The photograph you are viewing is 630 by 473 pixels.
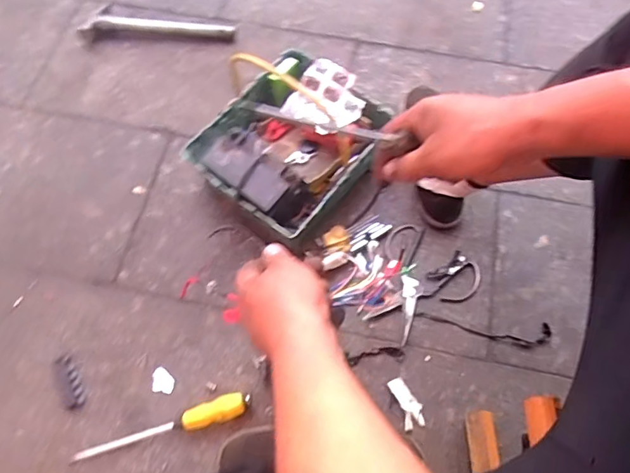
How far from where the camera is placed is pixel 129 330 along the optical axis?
0.772 meters

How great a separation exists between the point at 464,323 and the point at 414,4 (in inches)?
28.30

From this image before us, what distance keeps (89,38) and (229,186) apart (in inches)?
20.70

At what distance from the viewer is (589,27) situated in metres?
1.051

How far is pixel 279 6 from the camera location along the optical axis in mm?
1069

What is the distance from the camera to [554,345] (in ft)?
2.479

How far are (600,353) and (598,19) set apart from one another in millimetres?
993

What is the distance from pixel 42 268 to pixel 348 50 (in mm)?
711

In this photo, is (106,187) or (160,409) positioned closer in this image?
(160,409)

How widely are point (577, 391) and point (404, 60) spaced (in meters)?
0.815

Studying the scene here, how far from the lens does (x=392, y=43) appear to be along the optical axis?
1.026 m

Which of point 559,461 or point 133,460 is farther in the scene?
point 133,460

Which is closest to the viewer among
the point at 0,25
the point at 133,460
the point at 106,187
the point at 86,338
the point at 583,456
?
the point at 583,456

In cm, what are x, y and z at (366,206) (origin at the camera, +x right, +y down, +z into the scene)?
(8.8, -5.2, 83.9)

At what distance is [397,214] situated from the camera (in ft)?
2.748

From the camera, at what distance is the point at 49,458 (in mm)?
696

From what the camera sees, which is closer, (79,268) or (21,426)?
(21,426)

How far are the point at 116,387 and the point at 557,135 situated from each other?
0.666 meters

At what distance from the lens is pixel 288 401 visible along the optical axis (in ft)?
1.032

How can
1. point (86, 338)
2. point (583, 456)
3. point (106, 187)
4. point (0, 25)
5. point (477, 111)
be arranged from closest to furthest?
point (583, 456), point (477, 111), point (86, 338), point (106, 187), point (0, 25)

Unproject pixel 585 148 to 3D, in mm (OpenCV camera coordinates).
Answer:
(200, -66, 364)

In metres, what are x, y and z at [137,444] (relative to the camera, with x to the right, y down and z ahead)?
(-0.252, 0.295, 0.696)

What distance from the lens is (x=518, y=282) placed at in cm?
79.8
